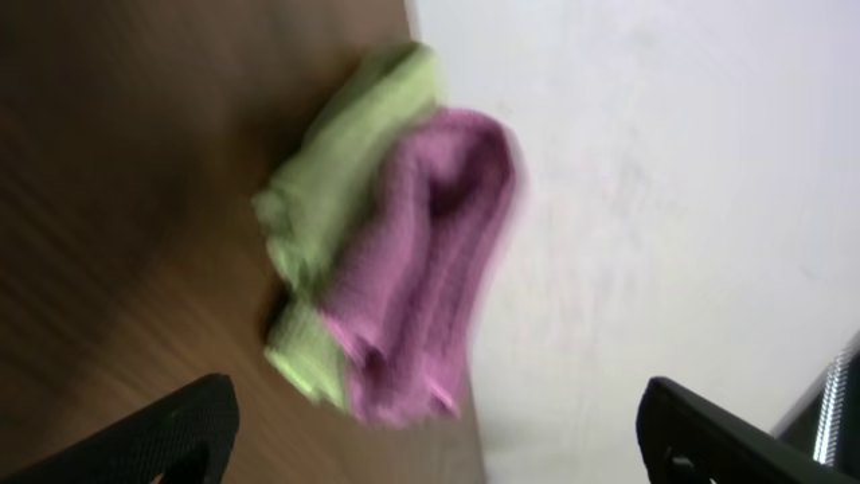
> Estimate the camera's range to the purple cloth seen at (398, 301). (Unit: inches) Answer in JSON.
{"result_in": 7.3}
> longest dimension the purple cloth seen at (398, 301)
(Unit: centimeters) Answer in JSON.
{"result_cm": 16.2}
